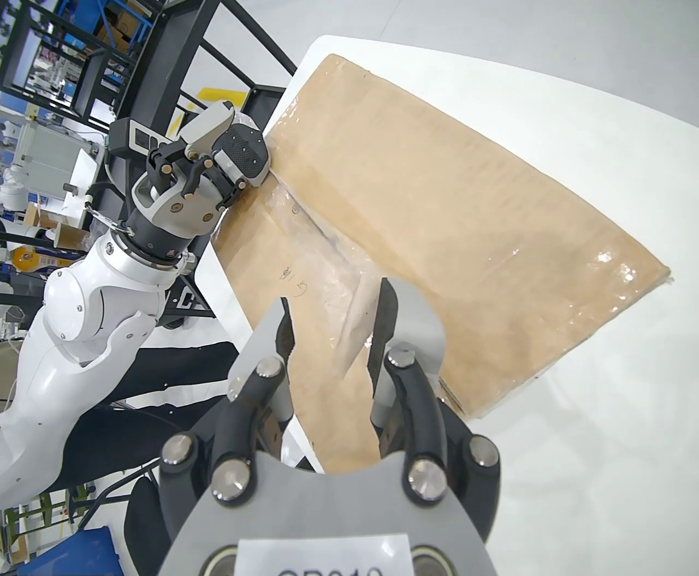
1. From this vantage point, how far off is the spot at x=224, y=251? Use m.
~0.300 meters
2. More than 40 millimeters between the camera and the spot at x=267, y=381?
yes
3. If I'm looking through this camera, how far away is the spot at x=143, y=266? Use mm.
~257 millimeters
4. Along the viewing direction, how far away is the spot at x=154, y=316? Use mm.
~317 millimeters
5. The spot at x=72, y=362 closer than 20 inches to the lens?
yes
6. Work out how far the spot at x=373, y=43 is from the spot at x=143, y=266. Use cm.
~50.7 centimeters
